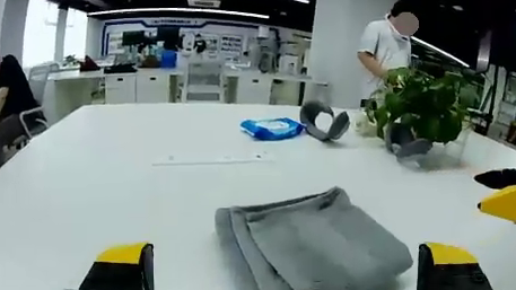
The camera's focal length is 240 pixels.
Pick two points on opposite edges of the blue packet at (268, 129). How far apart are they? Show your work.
Real size ≈ 18.4 cm
Edges: (244, 131), (303, 127)
Size in pixels = √((303 - 244)² + (131 - 127)²) = 59 px
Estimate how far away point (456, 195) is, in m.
0.46
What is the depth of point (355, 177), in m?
0.51
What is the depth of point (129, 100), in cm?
222.5
